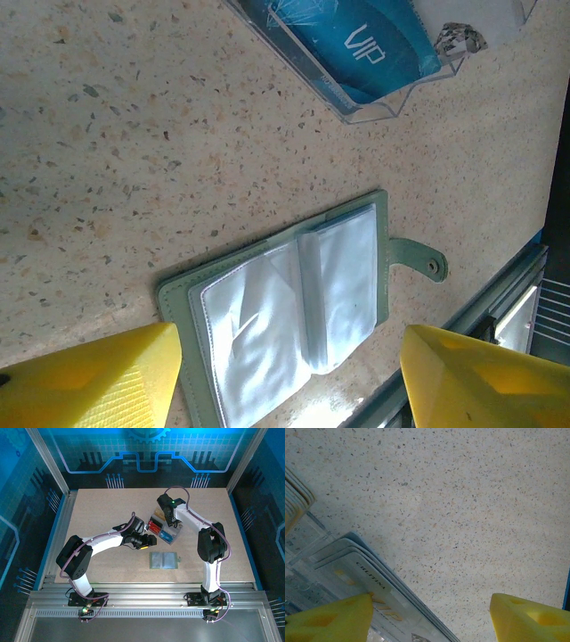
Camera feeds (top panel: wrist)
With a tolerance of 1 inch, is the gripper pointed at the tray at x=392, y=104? No
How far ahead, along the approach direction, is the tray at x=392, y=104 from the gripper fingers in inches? 6.6 inches
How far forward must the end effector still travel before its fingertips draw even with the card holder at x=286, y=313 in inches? 3.0 inches
